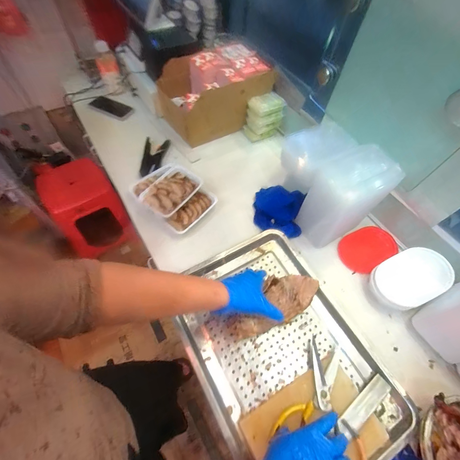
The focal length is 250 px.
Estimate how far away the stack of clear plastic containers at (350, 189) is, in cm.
63.9
